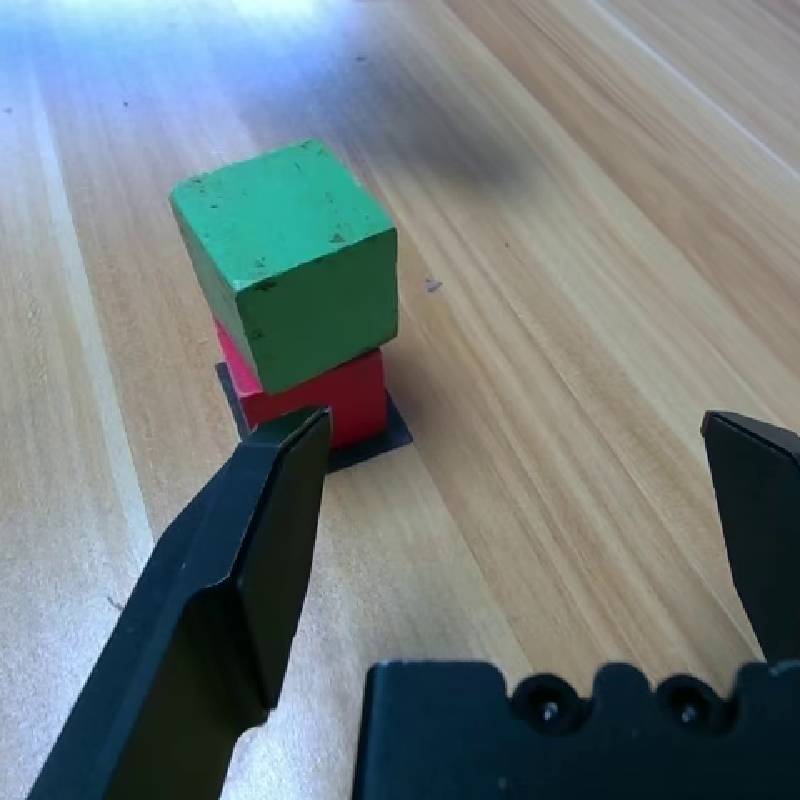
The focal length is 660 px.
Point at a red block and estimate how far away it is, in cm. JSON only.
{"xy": [355, 390], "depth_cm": 18.8}
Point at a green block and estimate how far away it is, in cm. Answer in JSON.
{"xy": [292, 245], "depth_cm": 14.6}
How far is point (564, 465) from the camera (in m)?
0.210
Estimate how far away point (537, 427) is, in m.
0.218
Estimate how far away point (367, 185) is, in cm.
28.2
